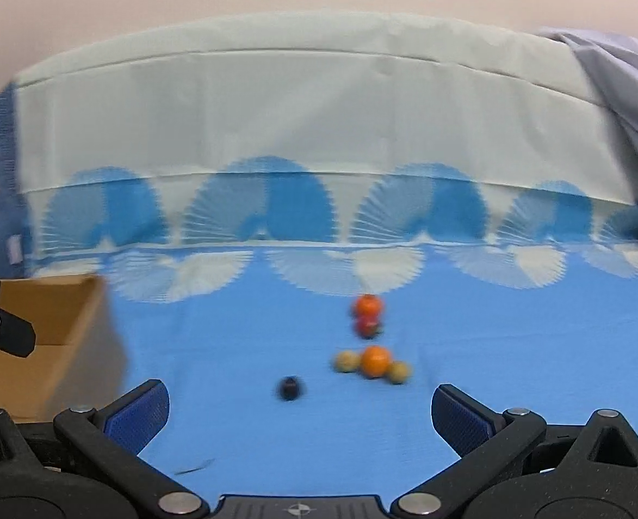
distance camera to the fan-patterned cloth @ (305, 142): 671mm
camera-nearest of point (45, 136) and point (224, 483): point (224, 483)
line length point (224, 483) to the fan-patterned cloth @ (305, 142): 533mm
